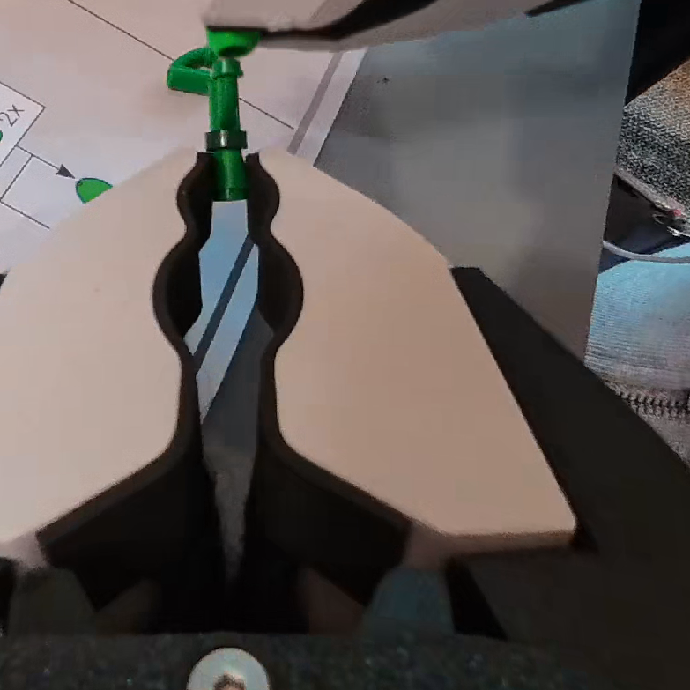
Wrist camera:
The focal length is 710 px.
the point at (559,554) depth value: 71 mm
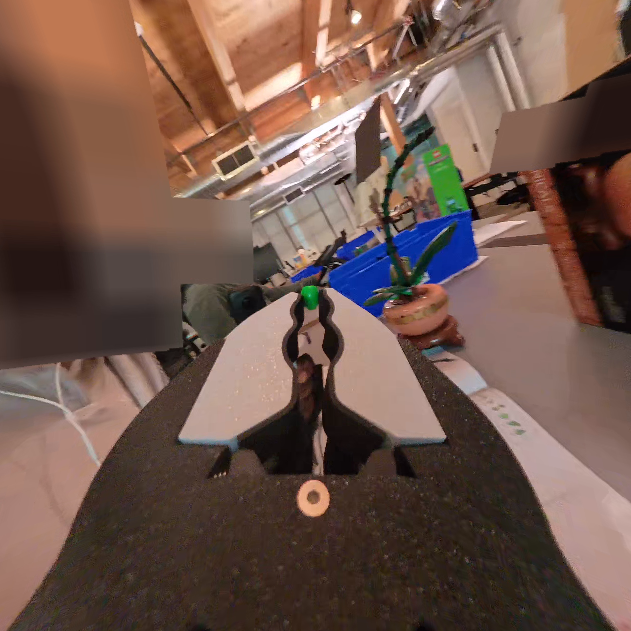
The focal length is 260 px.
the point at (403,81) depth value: 4424 mm
